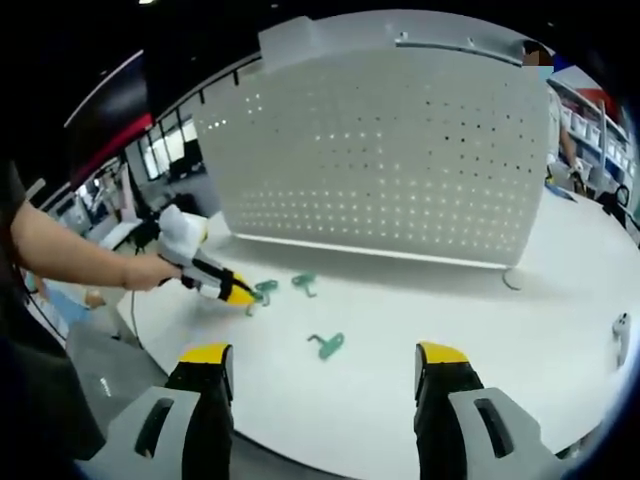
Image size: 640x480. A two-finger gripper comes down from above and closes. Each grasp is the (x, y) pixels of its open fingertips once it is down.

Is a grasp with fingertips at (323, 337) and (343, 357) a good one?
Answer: Yes

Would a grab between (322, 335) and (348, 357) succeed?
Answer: Yes

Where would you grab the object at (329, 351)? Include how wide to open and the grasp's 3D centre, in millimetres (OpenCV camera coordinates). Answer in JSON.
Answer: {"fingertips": [[324, 340], [340, 355]], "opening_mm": 33, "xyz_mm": [12, 135, 262]}

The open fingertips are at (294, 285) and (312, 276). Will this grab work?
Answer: No

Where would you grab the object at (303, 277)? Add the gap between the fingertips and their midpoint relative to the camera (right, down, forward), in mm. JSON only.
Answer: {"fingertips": [[293, 274], [311, 289]], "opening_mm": 56, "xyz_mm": [-39, 62, 381]}

